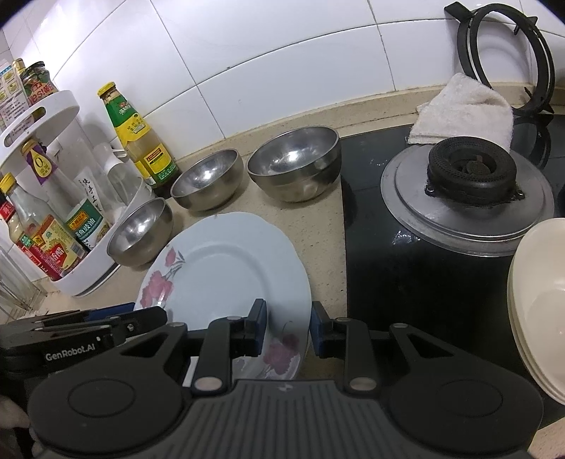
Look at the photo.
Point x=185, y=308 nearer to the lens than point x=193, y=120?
Yep.

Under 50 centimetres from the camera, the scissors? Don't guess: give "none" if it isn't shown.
none

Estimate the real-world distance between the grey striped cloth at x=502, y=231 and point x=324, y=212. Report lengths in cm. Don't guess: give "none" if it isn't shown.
none

